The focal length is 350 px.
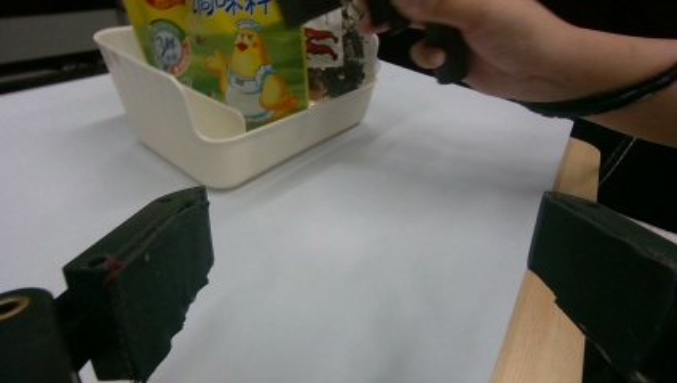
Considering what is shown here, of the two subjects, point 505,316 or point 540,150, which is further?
point 540,150

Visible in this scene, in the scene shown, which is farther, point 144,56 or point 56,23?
point 56,23

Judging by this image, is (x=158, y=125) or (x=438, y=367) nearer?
(x=438, y=367)

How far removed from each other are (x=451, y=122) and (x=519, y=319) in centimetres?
27.1

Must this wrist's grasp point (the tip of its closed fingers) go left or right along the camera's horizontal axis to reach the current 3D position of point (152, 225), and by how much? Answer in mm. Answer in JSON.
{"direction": "left", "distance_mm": 46}

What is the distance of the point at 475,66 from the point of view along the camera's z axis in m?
0.258

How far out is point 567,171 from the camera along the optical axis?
0.389 metres

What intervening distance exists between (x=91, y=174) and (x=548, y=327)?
352 mm

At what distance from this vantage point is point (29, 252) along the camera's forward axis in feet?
0.682

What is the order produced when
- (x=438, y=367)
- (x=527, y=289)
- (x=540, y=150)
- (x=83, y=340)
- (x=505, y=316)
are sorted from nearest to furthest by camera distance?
1. (x=83, y=340)
2. (x=438, y=367)
3. (x=505, y=316)
4. (x=527, y=289)
5. (x=540, y=150)

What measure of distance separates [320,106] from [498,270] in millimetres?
194

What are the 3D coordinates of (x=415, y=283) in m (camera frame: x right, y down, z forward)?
(0.050, 0.059, 0.226)

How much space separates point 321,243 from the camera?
0.244m

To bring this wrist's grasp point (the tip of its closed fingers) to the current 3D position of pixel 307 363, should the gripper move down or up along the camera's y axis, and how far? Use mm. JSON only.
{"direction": "down", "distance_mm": 80}

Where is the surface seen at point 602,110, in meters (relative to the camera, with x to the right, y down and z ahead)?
(0.187, -0.058, 0.244)

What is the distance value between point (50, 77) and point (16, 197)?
1.989 meters

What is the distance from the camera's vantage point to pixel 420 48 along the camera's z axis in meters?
0.262

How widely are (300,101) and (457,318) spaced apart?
0.653ft

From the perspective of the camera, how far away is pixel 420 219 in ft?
0.911

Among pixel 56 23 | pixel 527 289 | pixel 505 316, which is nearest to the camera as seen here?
pixel 505 316

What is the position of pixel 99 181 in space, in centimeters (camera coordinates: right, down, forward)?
(-18.6, -0.8, 26.8)

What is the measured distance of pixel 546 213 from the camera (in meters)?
0.078

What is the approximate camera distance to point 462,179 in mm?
332

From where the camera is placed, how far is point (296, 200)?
0.278m

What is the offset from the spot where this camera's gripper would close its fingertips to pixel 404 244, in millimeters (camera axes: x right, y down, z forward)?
(38, 31, 139)

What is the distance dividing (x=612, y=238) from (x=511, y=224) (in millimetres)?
245

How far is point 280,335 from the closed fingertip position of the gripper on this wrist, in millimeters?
109
